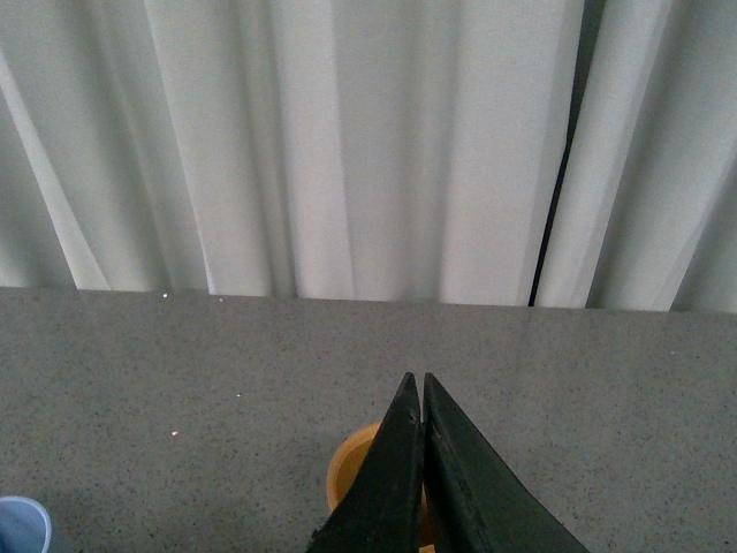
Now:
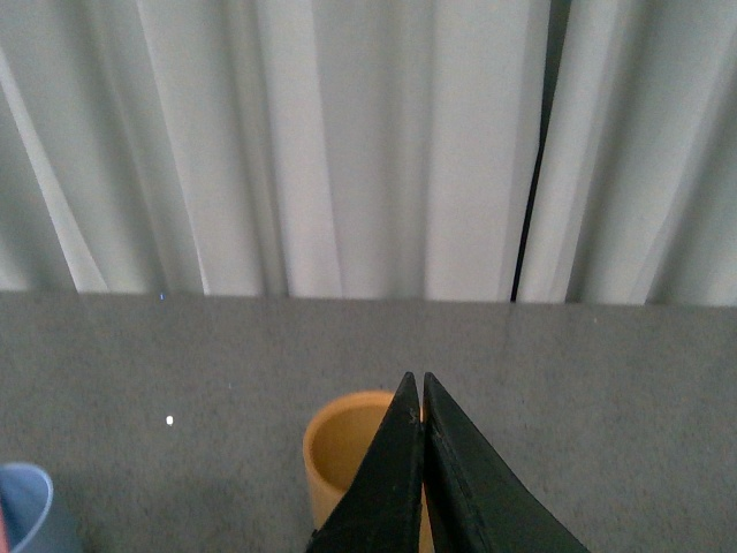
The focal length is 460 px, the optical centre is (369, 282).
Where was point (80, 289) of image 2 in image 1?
[79, 286]
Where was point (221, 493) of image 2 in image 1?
[231, 515]
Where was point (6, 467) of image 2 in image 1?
[2, 499]
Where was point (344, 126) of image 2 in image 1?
[362, 120]
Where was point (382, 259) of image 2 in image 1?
[397, 260]
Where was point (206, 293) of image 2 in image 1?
[212, 292]
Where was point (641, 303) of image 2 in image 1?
[666, 310]
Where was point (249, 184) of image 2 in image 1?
[258, 180]
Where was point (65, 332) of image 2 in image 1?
[64, 333]
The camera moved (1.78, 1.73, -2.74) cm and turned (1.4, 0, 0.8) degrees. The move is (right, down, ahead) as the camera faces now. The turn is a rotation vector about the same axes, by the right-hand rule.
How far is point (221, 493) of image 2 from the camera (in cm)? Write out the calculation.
Match in image 1: (231, 515)
Lens distortion: small
Without the rotation = (231, 515) rotated by (-1.4, 0, -0.8) degrees = (233, 531)
Parallax in y = 531 - 493 = 38 px
Pixels from centre = 531 - 282 = 249 px
Depth = (focal length * move down - pixels from centre * move ahead) / parallax = (460 * 1.73 - 249 * (-2.74)) / 38 = (795.8 - (-682.26)) / 38 = 1478.06 / 38 = 38.9 cm
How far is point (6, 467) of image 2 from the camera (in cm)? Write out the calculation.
Match in image 1: (2, 499)
Lens distortion: small
Without the rotation = (2, 499) rotated by (-1.4, 0, -0.8) degrees = (1, 518)
Parallax in y = 518 - 467 = 51 px
Pixels from centre = 518 - 282 = 236 px
Depth = (focal length * move down - pixels from centre * move ahead) / parallax = (460 * 1.73 - 236 * (-2.74)) / 51 = (795.8 - (-646.64)) / 51 = 1442.44 / 51 = 28.3 cm
